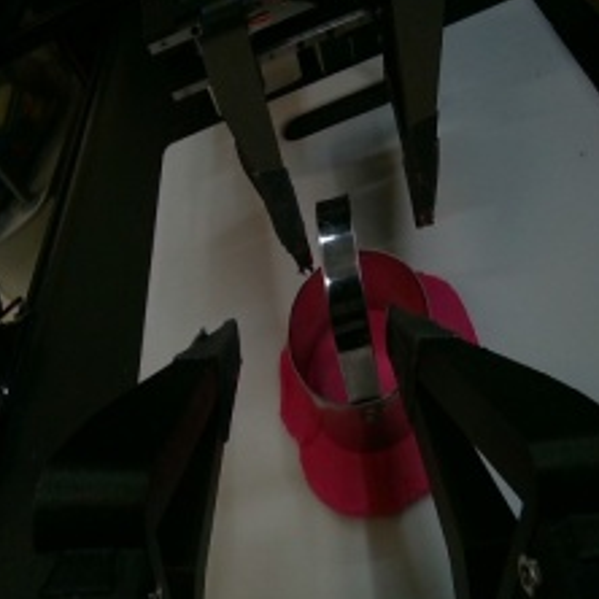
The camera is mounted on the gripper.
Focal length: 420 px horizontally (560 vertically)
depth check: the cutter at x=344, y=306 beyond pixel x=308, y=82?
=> Nope.
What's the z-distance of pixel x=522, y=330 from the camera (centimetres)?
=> 19 cm.
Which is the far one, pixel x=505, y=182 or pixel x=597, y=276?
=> Pixel x=505, y=182.
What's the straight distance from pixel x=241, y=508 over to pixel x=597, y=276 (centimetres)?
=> 18 cm.
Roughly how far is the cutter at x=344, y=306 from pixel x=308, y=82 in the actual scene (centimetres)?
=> 23 cm.
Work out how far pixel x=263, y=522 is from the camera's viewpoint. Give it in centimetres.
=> 19 cm.
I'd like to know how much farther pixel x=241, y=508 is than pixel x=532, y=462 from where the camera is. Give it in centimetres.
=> 12 cm.
